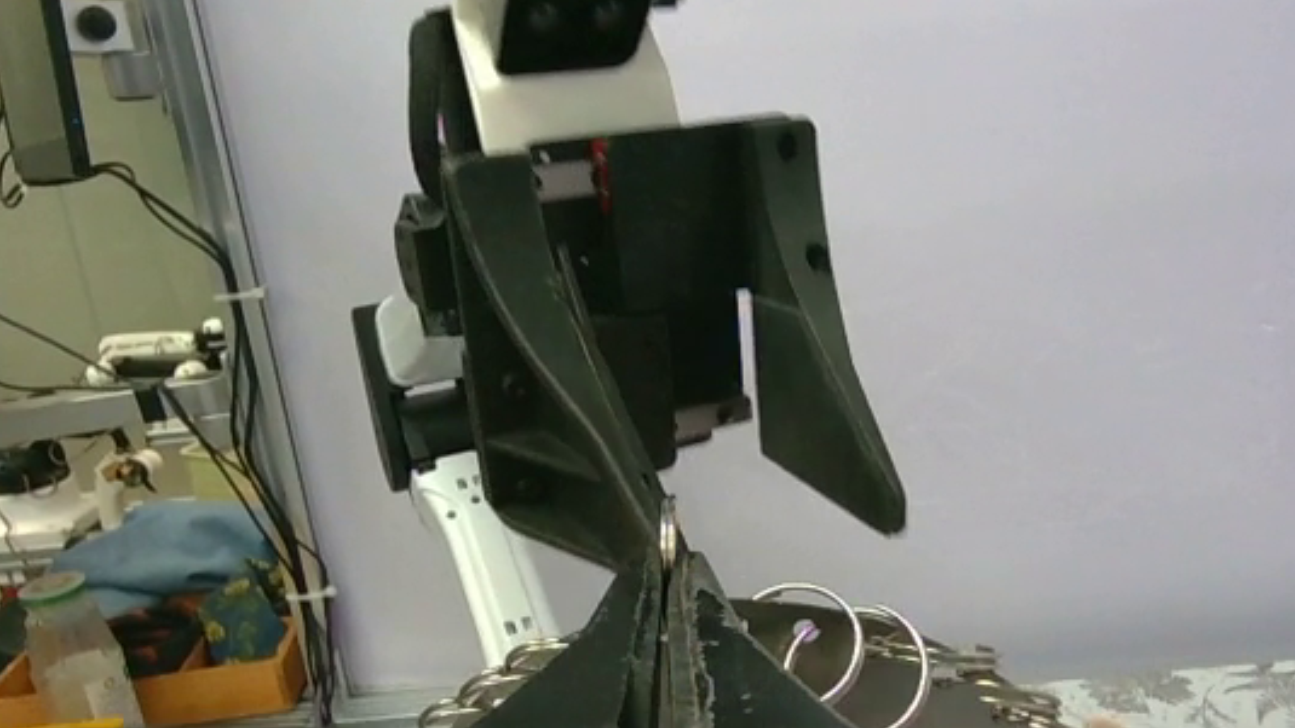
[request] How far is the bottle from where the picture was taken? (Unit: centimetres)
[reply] 74.4 cm
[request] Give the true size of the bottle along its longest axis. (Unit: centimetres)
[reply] 11.9 cm
